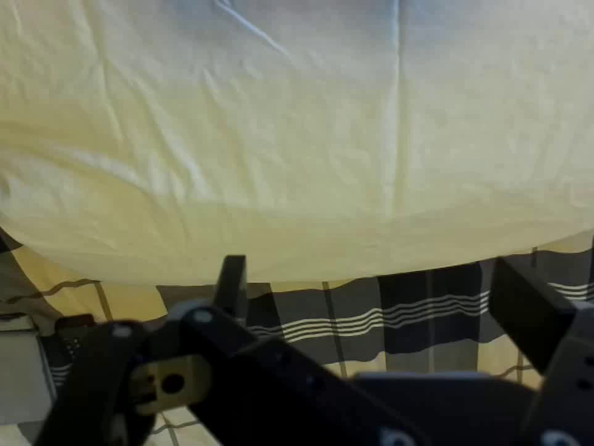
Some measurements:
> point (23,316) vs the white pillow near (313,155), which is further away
Point (23,316).
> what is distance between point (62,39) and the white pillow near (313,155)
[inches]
7.3 inches.
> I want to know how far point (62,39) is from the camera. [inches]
11.1 inches.
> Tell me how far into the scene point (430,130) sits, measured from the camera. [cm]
34.0 centimeters.
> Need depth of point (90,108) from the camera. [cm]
30.3 centimeters.
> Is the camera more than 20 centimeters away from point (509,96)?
Yes.
